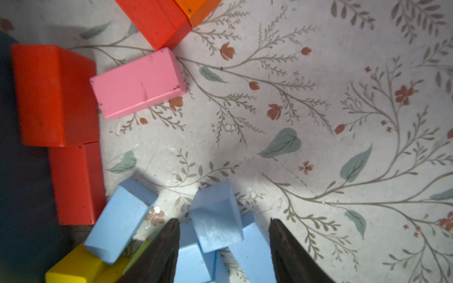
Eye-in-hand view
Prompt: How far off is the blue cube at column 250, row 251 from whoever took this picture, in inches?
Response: 4.9 inches

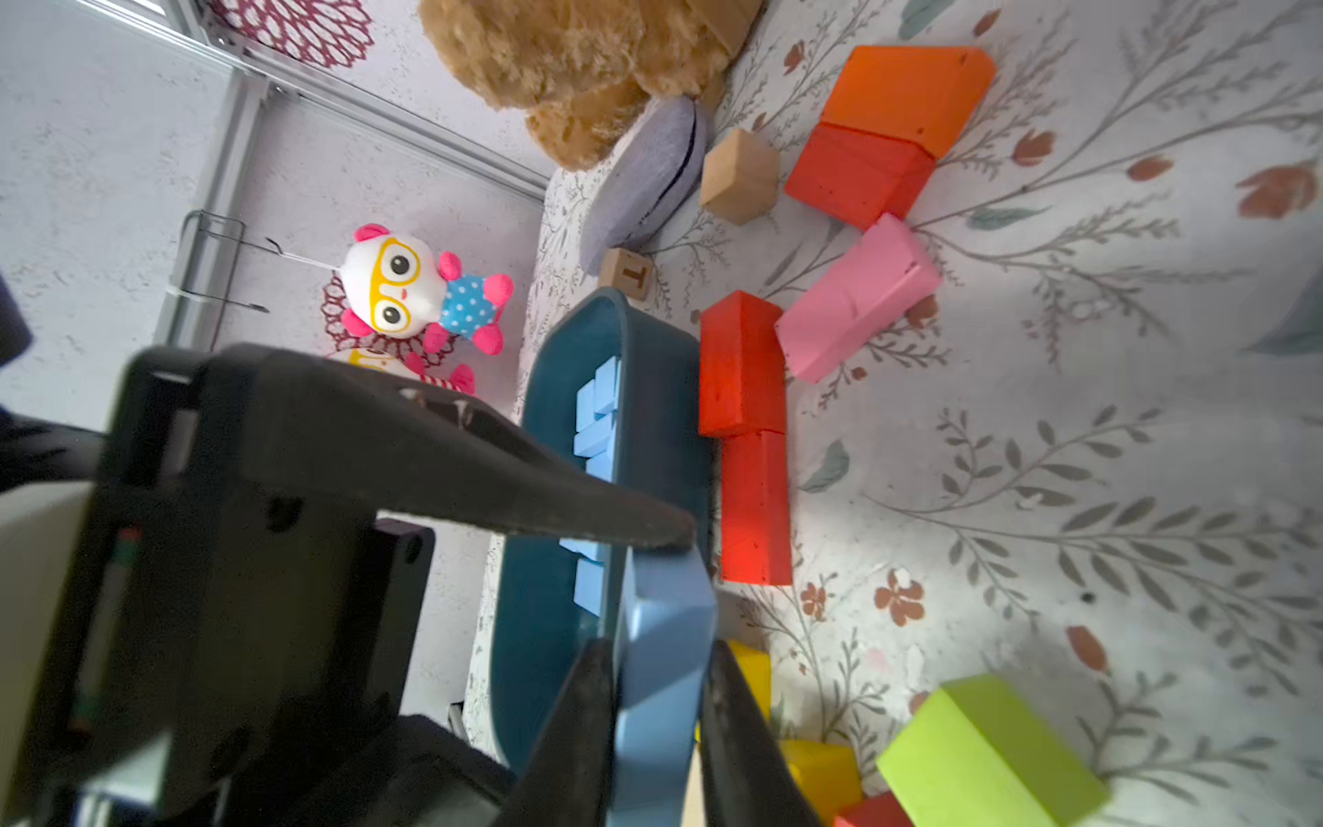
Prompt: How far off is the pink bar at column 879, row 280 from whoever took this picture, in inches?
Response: 6.6 inches

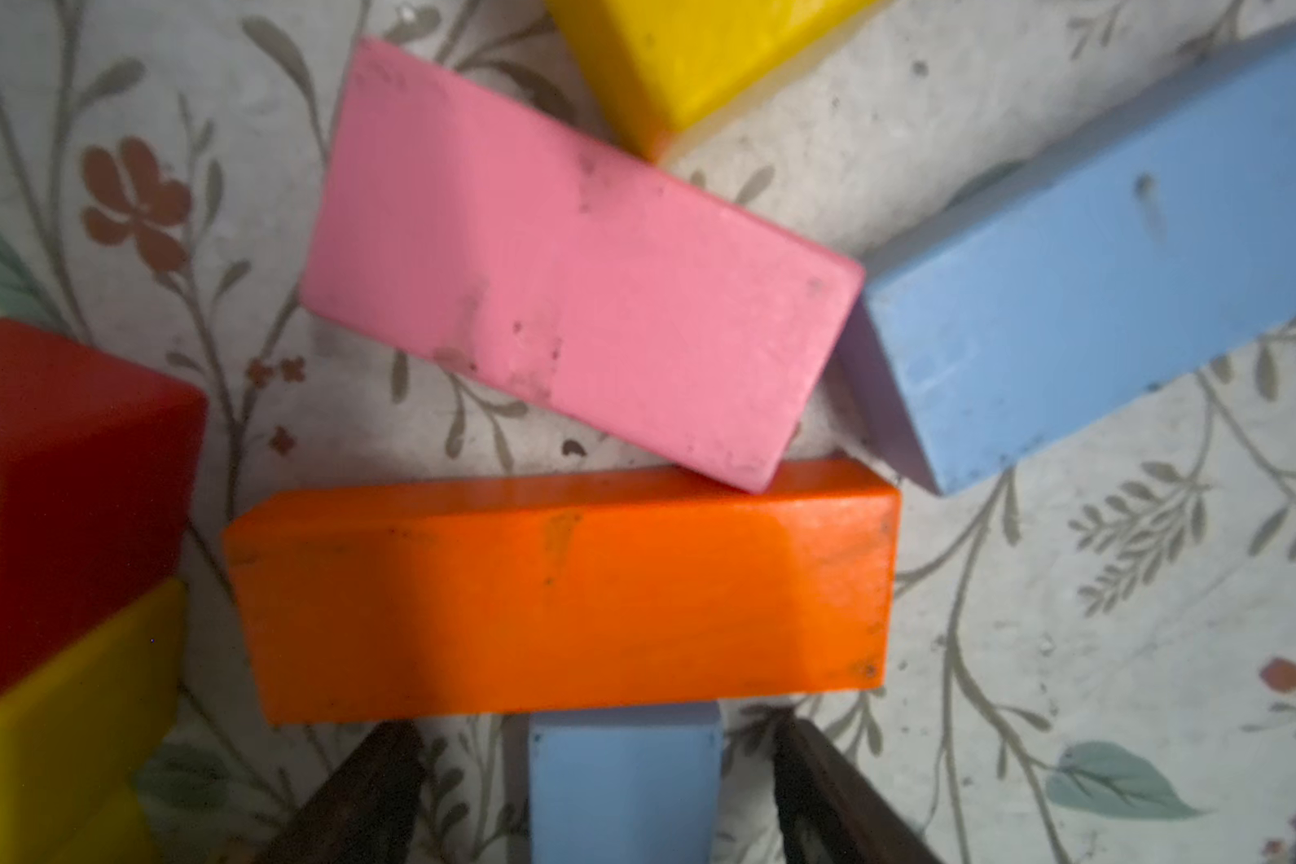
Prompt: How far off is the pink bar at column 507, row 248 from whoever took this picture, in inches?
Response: 2.5 inches

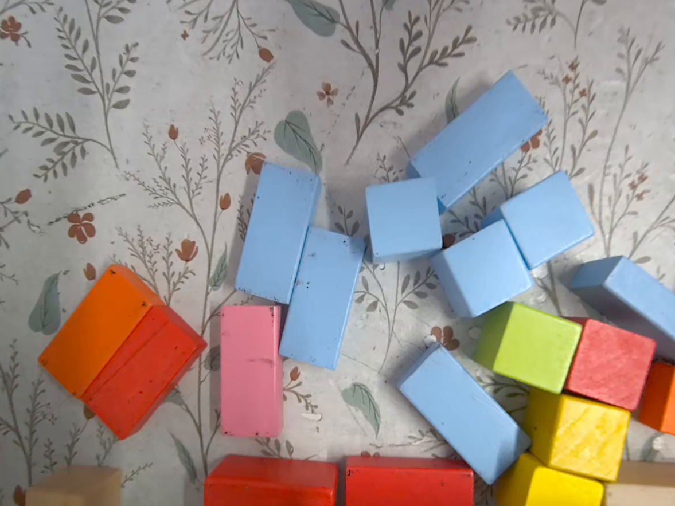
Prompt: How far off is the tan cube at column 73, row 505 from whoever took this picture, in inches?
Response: 6.8 inches

